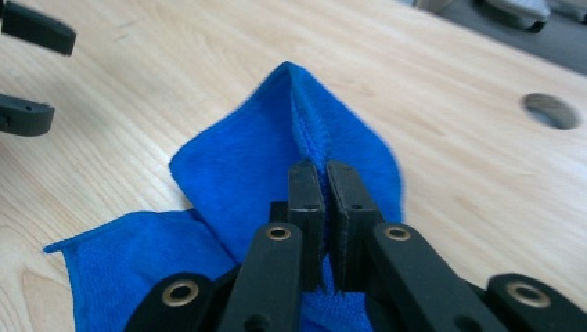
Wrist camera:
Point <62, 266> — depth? 180 mm
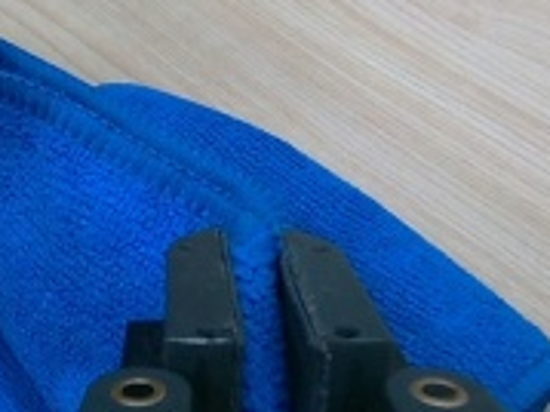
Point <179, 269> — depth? 86 mm
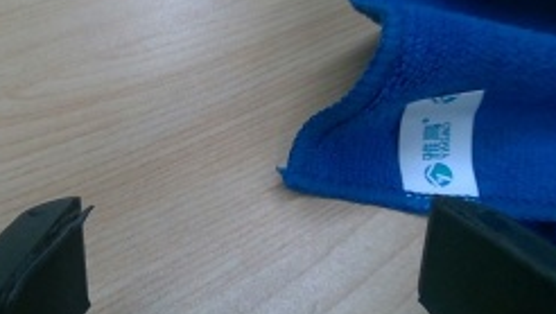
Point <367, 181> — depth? 153 mm
